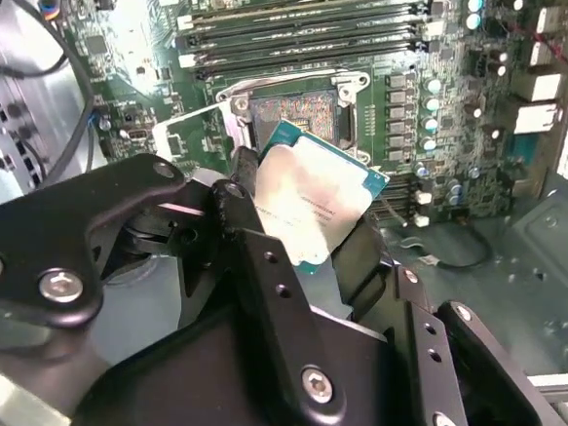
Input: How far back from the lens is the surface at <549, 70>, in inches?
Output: 9.2
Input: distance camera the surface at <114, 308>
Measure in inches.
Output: 10.8
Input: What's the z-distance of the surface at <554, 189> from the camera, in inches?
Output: 9.9
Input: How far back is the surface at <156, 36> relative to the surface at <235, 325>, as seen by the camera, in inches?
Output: 6.7
